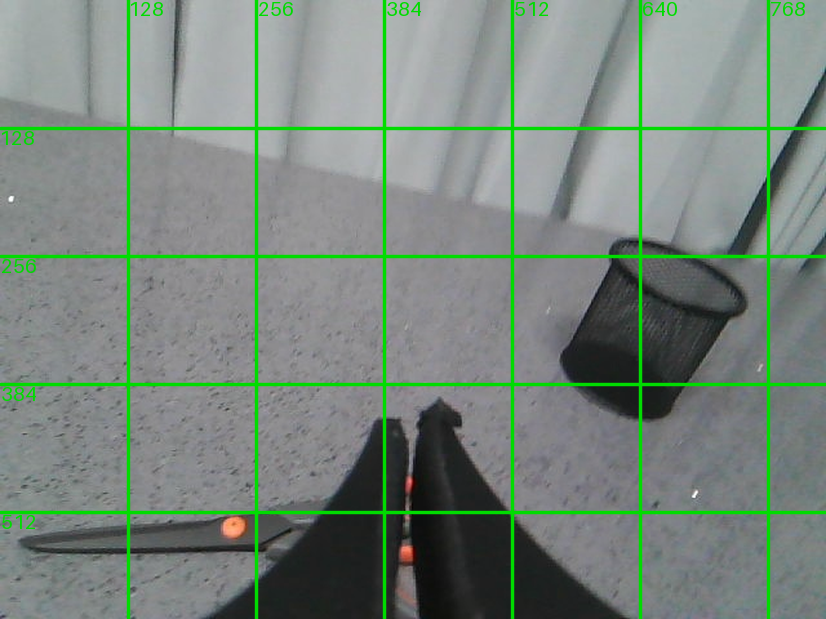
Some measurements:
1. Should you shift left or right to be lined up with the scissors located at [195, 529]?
left
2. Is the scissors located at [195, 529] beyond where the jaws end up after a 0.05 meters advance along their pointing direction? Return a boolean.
true
